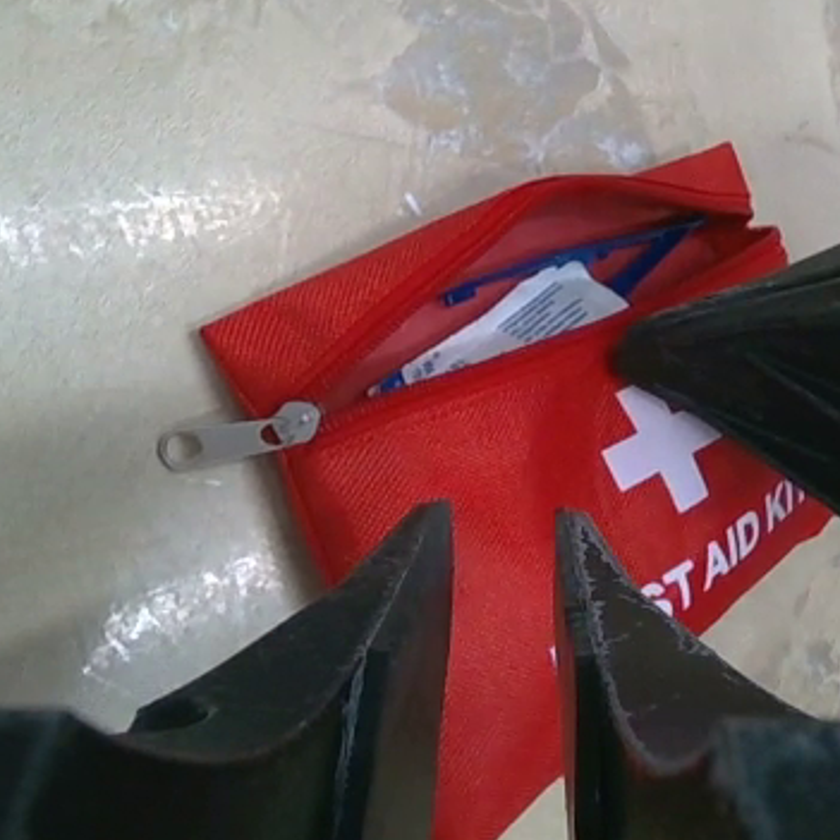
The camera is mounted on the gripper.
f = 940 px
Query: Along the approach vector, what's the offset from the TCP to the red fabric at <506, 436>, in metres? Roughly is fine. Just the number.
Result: 0.05
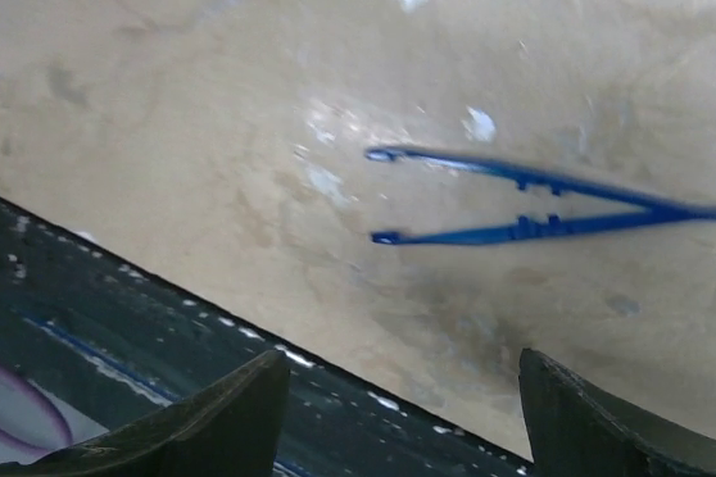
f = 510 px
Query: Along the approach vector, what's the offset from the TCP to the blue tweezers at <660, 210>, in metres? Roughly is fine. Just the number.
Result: 0.03
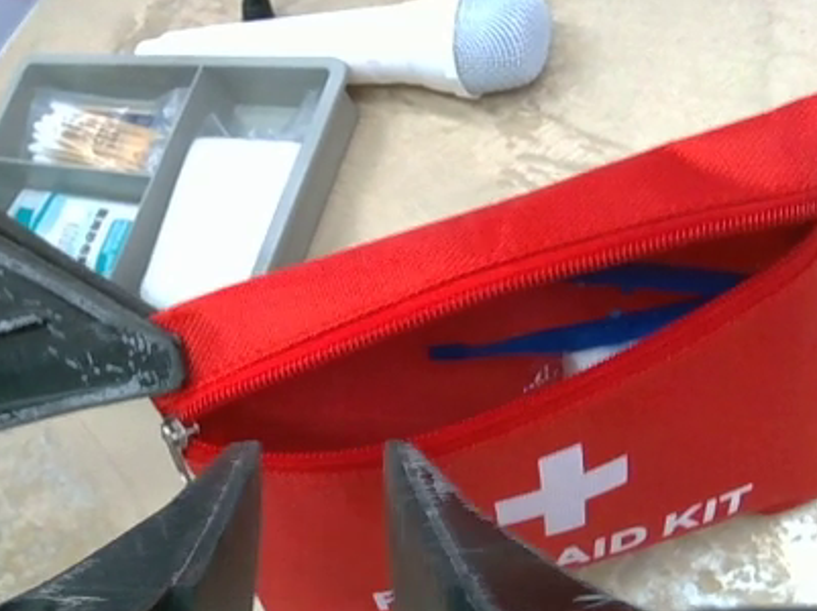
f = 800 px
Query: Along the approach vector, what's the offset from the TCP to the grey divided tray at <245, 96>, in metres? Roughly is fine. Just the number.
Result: 0.29
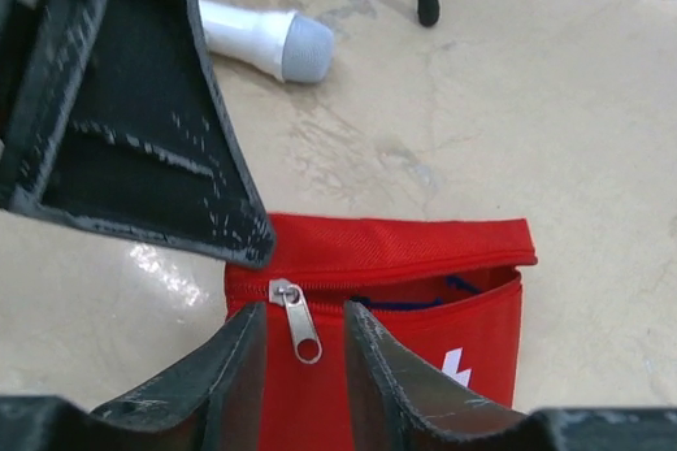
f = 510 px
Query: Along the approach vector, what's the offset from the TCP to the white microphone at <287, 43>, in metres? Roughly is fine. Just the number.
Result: 0.26
